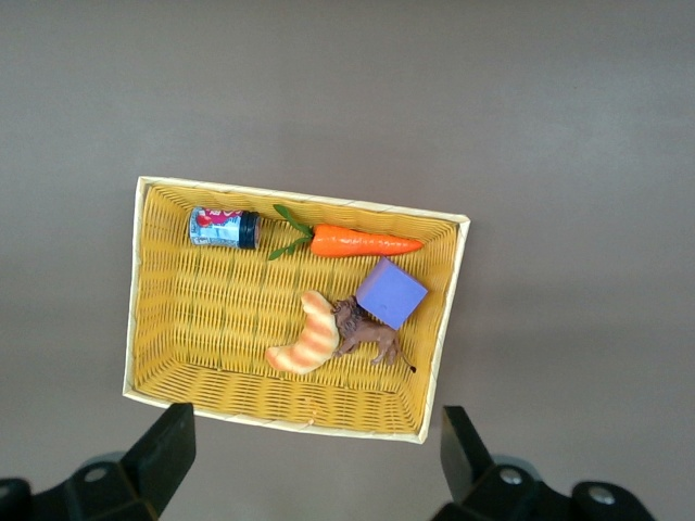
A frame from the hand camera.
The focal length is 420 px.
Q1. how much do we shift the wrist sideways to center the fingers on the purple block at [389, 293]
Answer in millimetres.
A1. 60 millimetres right

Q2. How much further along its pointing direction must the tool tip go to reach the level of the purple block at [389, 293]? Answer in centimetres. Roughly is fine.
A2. approx. 34 centimetres

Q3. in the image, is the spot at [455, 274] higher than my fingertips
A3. yes

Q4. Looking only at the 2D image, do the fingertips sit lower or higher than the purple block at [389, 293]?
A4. lower

